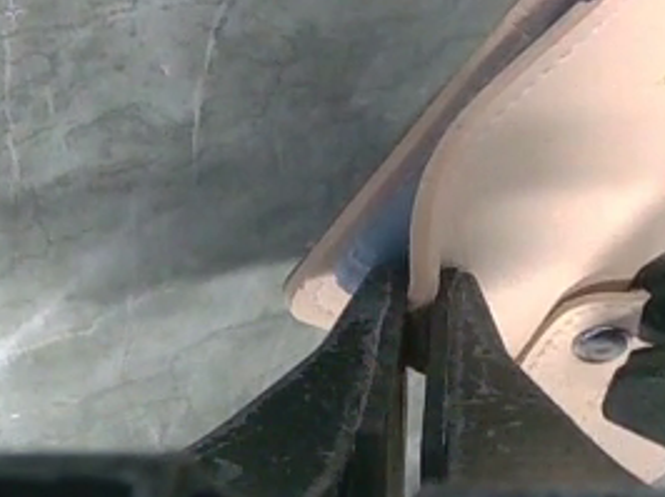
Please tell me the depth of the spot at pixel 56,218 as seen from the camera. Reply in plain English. The spot at pixel 56,218 sits about 5.5 in away.
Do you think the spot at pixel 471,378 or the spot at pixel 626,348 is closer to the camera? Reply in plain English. Closer: the spot at pixel 471,378
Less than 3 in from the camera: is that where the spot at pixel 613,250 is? No
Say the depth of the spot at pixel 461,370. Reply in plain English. It's roughly 4.1 in from the lens.
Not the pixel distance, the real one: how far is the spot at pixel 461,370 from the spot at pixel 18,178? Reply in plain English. About 2.6 in apart.
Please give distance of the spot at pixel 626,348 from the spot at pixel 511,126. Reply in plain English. Close to 2.0 in.
